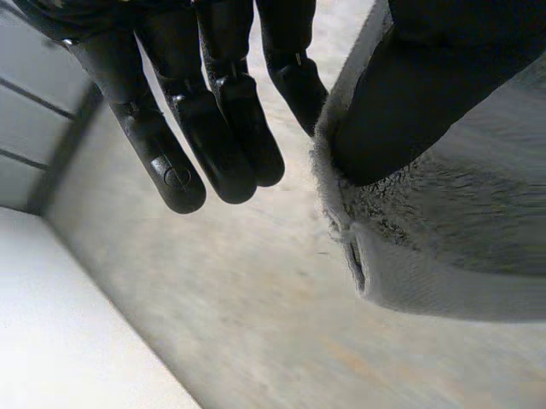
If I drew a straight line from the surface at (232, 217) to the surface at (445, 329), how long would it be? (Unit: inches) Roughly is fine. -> approximately 17 in
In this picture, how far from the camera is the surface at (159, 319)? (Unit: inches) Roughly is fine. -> approximately 29 in
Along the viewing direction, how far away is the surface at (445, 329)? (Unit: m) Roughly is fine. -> approximately 0.44 m
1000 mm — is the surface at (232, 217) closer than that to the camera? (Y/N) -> Y
